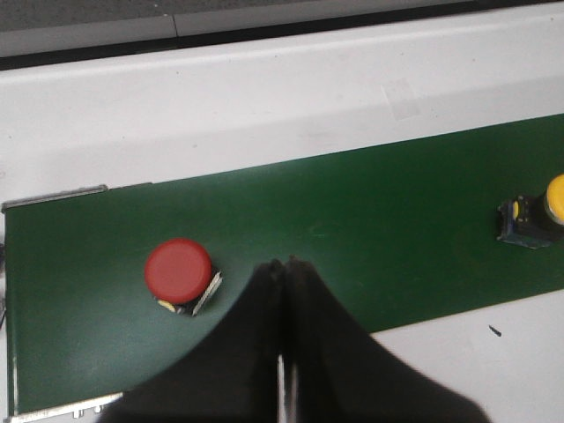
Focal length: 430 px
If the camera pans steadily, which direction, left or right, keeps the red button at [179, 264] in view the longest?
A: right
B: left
B: left
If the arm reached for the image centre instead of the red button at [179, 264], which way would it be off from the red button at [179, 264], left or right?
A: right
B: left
A: right
